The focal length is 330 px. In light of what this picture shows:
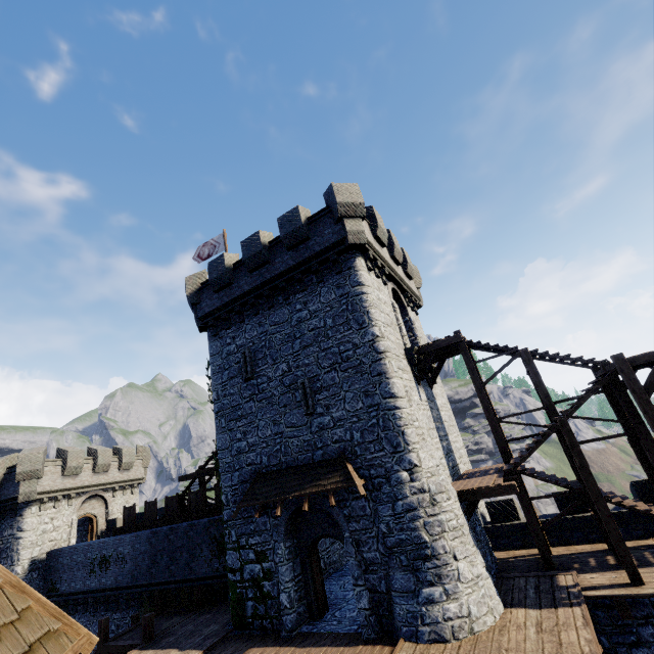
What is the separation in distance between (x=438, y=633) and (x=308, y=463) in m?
6.56

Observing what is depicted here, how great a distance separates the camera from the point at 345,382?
13492 millimetres

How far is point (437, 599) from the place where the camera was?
991 cm

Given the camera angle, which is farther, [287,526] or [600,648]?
[287,526]

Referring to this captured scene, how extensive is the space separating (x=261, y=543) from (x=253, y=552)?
21.4 inches

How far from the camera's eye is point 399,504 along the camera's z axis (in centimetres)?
1120

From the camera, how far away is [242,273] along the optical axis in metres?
17.5

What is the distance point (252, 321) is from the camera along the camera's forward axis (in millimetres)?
16969

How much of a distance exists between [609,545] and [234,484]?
14.9 metres

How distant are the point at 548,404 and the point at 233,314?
50.5 ft

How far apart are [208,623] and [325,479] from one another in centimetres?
935

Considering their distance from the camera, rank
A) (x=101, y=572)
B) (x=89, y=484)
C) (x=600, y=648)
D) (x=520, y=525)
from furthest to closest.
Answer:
(x=89, y=484) → (x=101, y=572) → (x=520, y=525) → (x=600, y=648)

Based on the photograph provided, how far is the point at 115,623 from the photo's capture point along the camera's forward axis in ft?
63.5

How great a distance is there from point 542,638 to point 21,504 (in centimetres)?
3064

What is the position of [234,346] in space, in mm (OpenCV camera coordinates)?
(-4874, 1050, 17234)

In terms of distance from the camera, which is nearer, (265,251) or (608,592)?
(608,592)

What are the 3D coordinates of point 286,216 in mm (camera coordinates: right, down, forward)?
(-1979, -5436, 16031)

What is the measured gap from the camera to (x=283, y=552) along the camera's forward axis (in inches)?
514

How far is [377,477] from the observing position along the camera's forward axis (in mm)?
11977

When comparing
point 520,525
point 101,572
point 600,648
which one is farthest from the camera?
point 101,572

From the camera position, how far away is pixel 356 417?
42.4 ft

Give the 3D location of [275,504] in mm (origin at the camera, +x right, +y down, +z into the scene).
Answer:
(-2190, 7523, 13875)

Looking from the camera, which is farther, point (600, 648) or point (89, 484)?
point (89, 484)
